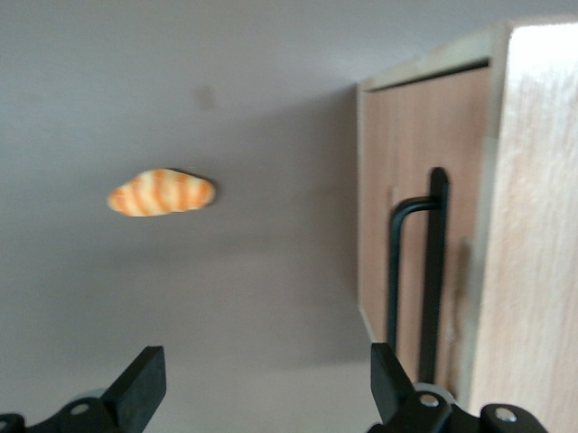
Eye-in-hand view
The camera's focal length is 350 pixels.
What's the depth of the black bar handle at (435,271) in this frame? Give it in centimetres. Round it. 25 centimetres.
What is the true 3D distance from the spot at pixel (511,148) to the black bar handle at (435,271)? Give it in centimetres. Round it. 11 centimetres.
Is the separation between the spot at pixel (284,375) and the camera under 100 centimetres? Yes.
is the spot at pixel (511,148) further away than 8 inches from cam No.
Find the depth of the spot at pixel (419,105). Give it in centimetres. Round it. 27 centimetres.
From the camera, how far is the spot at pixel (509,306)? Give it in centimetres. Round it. 19 centimetres.
